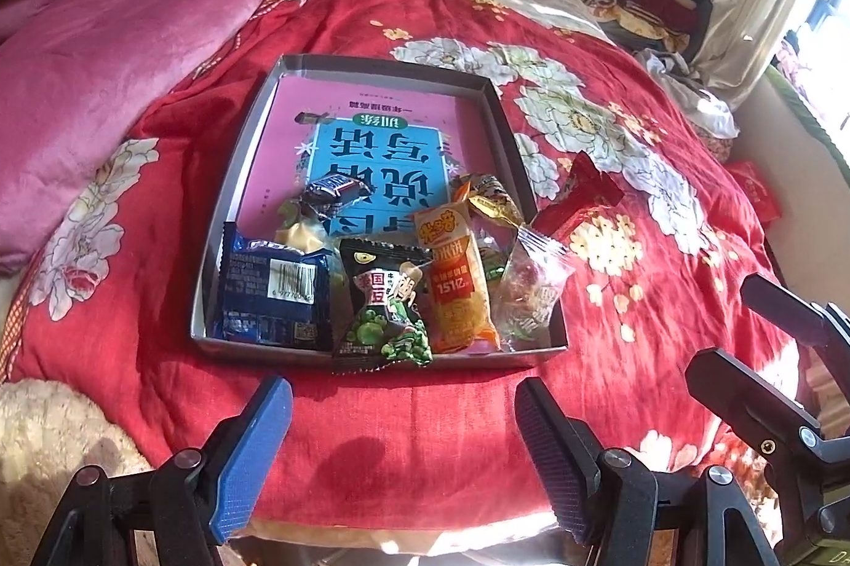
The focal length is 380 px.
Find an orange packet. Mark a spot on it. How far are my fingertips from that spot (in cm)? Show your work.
Where the fingertips would meet: pixel (406, 381), depth ≈ 13.1 cm
Orange packet: pixel (456, 284), depth ≈ 21.4 cm
Ahead = object depth - fingertip depth = 21.4 - 13.1 = 8.3 cm
Right of the fingertips ≈ 2.8 cm
Down from the fingertips ≈ -3.3 cm
Distance = sqrt(ahead^2 + right^2 + down^2) = sqrt(8.3^2 + 2.8^2 + (-3.3)^2) = 9.4 cm
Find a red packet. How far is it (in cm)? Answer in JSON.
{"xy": [584, 196], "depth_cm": 20.3}
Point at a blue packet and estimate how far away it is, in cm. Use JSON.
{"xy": [269, 294], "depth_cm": 19.6}
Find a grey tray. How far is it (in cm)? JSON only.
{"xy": [243, 181], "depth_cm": 26.7}
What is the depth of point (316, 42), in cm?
38.8
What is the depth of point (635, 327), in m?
0.28
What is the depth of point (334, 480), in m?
0.20
